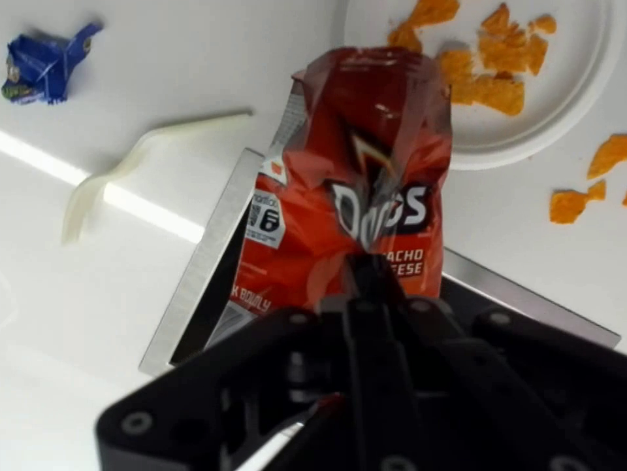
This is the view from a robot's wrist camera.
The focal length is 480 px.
the point at column 311, row 260 further from lens than the point at column 583, row 248
1: No 2: Yes
Answer:
1
If I'm looking through this camera, how far away is the white plate @ column 553, row 121?
1: 86 centimetres 2: 50 centimetres 3: 29 centimetres
Answer:
3
am i right that the point at column 510, row 332 is further from camera than the point at column 456, row 122
1: No 2: Yes
Answer:
1
Determine whether the point at column 39, row 139 is positioned at a distance of less than 20 centimetres from the camera.
1: No 2: Yes
Answer:
1
How far do you reckon the point at column 456, row 122 is from the white plate @ column 553, row 121?
1: 3 centimetres 2: 5 centimetres
Answer:
2
Could you estimate how far the point at column 107, row 451 is from the camera?
1: 8 centimetres 2: 1 centimetre 3: 4 centimetres 4: 2 centimetres
Answer:
1
